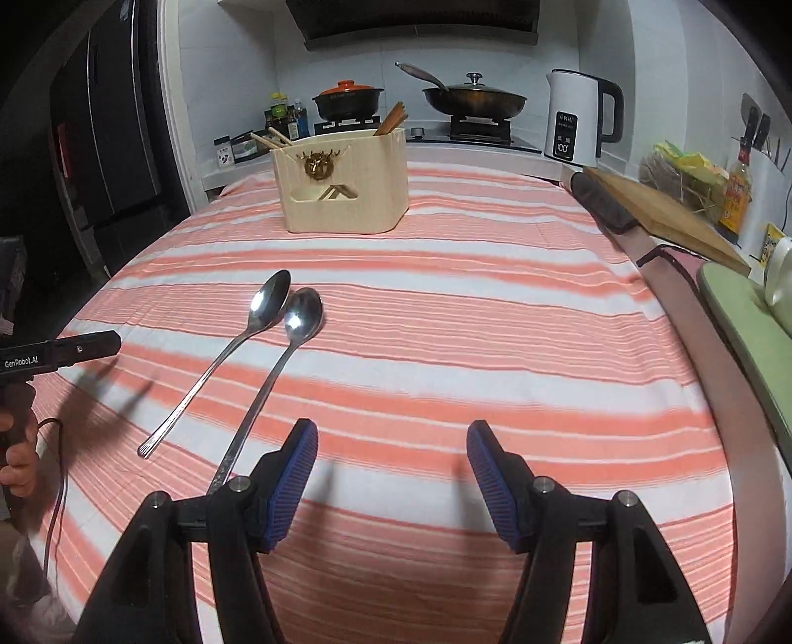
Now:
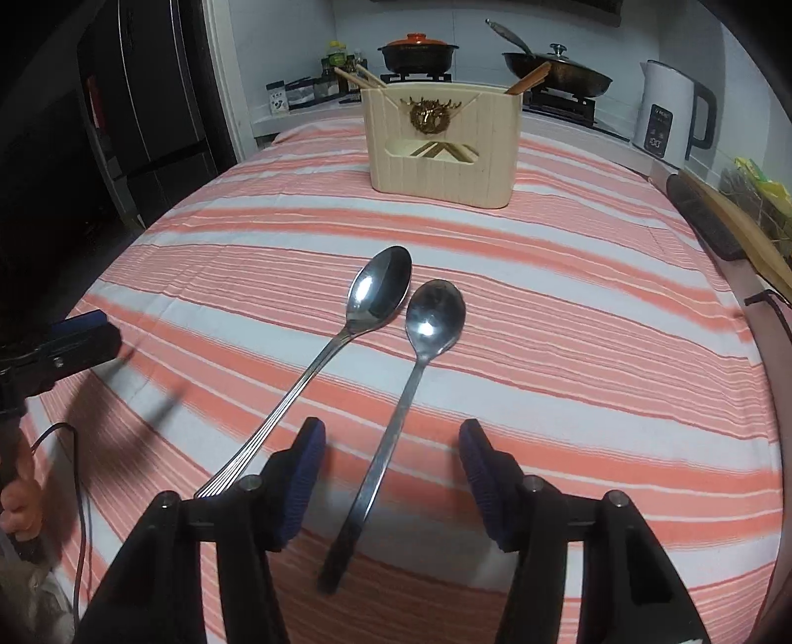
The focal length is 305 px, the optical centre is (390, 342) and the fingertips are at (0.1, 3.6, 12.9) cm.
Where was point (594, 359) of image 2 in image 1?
[440, 331]
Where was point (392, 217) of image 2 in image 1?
[295, 251]
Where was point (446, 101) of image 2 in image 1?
[329, 151]
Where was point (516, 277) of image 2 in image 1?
[380, 281]
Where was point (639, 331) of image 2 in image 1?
[496, 306]
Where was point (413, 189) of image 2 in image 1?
[316, 227]
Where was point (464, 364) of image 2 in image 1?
[323, 345]
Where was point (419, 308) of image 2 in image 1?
[290, 310]
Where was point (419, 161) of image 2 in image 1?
[316, 204]
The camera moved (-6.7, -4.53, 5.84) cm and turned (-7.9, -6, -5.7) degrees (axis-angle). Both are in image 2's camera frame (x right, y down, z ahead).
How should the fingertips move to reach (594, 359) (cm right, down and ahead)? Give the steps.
In image 1: (440, 331)
Lens distortion: too large to triangulate
Depth ≈ 16.1 cm
Right of the camera ≈ 12.8 cm
Down from the camera ≈ 1.1 cm
From the fingertips = (right, down, depth) − fingertips = (12.8, 1.1, 16.1) − (0.1, 3.6, 12.9) = (12.7, -2.5, 3.2) cm
Between the fingers? no
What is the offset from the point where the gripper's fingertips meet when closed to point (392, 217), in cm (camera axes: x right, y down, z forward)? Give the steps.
In image 1: (295, 251)
Lens distortion: too large to triangulate
Depth ≈ 27.7 cm
Right of the camera ≈ 0.1 cm
Down from the camera ≈ -12.1 cm
From the fingertips = (right, down, depth) − fingertips = (0.1, -12.1, 27.7) − (0.1, 3.6, 12.9) = (0.0, -15.7, 14.8) cm
Between the fingers? no
